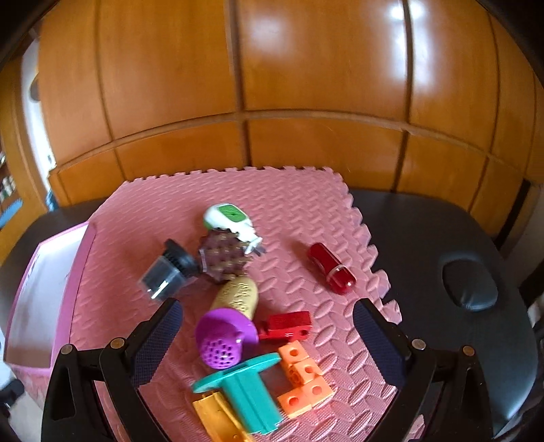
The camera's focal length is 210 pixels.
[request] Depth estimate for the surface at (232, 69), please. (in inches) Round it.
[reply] 13 inches
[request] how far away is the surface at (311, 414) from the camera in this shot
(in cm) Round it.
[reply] 12 centimetres
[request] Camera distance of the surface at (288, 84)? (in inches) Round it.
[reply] 13 inches
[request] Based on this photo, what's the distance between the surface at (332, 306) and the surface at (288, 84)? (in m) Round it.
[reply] 0.41 metres
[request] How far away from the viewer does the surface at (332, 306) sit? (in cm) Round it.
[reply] 21 centimetres
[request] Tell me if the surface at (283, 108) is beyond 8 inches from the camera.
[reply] yes
